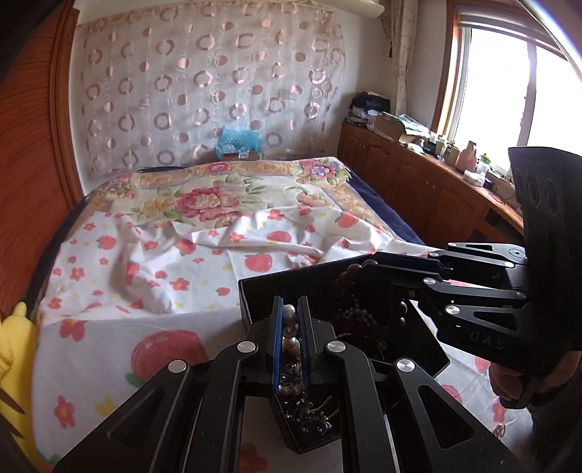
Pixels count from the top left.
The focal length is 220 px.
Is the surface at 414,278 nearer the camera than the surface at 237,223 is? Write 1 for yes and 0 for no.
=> 1
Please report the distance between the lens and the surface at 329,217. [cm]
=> The camera is 76.9 centimetres from the surface at 329,217.
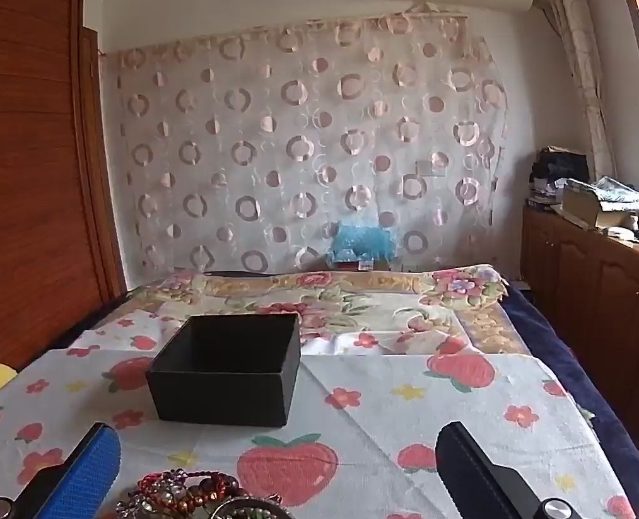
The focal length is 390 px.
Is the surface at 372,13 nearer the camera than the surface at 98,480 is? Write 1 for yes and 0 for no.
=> 0
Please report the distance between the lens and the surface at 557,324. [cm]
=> The camera is 167.5 centimetres from the surface at 557,324.
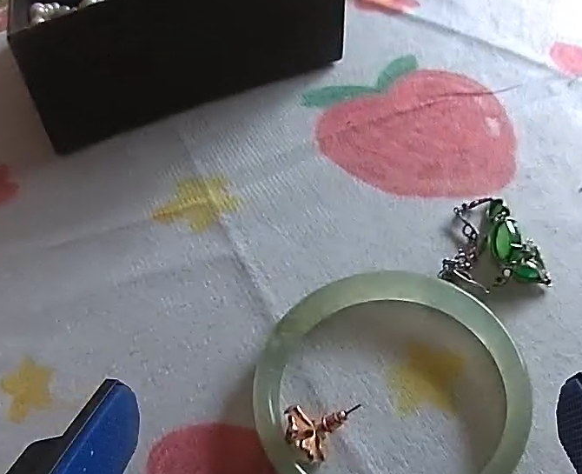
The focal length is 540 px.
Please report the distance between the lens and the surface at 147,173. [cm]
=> The camera is 18.7 centimetres from the surface at 147,173.
